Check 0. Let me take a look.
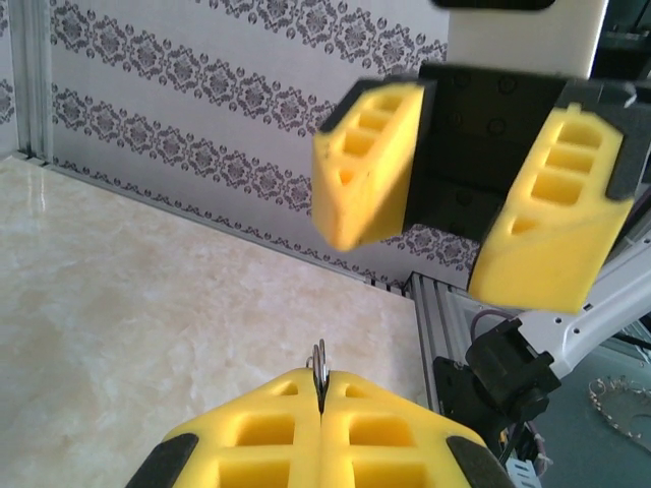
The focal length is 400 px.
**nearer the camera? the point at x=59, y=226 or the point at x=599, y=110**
The point at x=599, y=110

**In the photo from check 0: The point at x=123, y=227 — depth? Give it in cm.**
59.0 cm

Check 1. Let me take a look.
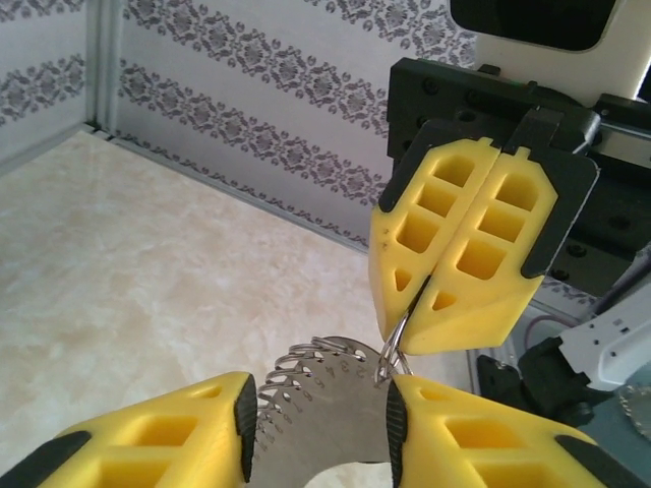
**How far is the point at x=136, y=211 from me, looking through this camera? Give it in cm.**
57.0 cm

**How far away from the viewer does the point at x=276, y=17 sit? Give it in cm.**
58.9 cm

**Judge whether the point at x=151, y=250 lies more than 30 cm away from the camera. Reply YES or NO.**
YES

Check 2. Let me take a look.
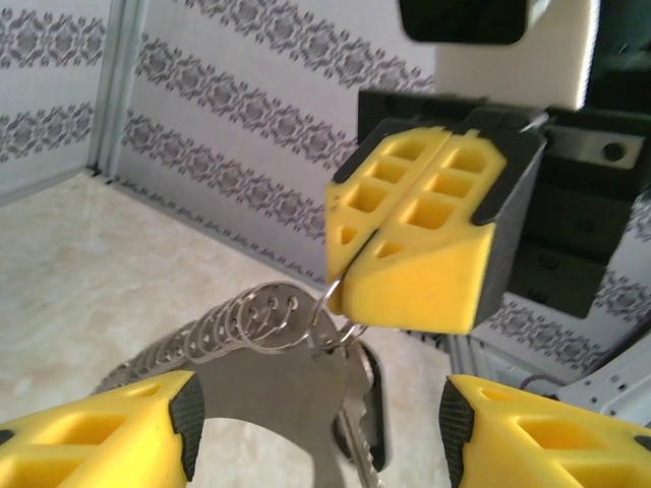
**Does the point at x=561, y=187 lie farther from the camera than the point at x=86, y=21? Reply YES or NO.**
NO

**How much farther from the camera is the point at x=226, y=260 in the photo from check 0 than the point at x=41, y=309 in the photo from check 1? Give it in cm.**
19.2 cm

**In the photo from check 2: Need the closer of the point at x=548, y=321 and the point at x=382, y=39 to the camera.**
The point at x=382, y=39

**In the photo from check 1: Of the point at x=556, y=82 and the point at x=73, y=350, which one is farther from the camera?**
The point at x=73, y=350

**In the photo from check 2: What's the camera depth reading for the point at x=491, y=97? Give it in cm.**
14.6 cm

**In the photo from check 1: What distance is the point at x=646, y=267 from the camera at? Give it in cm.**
70.7 cm

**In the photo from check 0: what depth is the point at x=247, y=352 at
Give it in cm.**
48.1 cm

